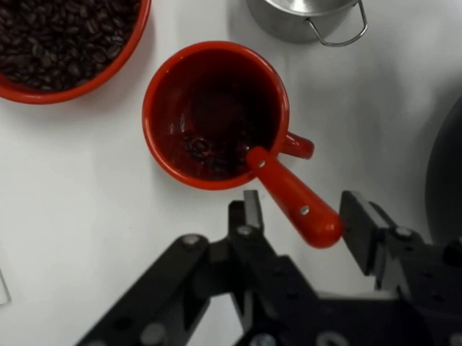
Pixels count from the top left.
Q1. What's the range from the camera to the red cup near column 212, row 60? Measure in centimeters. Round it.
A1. 24 cm, roughly.

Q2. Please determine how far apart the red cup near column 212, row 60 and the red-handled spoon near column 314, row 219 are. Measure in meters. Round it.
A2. Around 0.14 m.

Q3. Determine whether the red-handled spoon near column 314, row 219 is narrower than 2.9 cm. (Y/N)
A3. Y

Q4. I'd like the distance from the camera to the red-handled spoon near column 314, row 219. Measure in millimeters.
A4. Somewhere near 145 mm.

